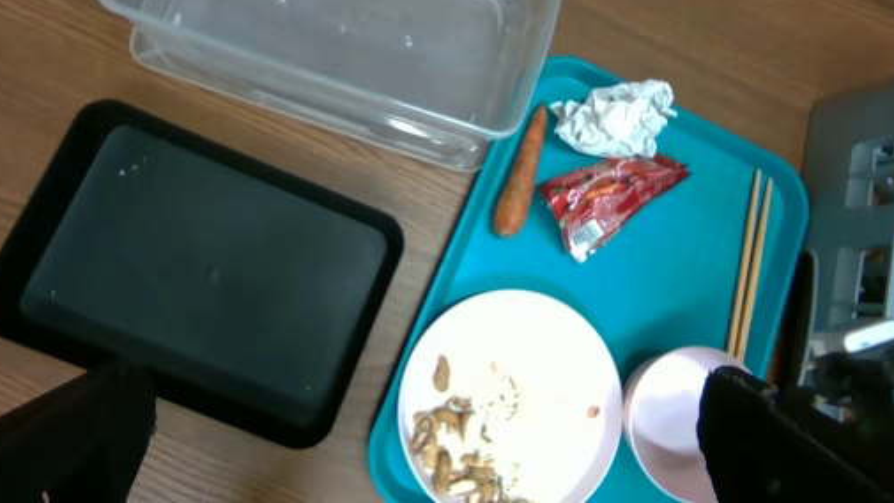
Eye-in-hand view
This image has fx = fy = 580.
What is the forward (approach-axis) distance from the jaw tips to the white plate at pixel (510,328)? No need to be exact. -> 0.31 m
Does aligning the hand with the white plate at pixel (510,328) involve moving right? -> yes
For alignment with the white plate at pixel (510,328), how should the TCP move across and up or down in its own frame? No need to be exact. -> 0.07 m to the right, then 0.25 m down
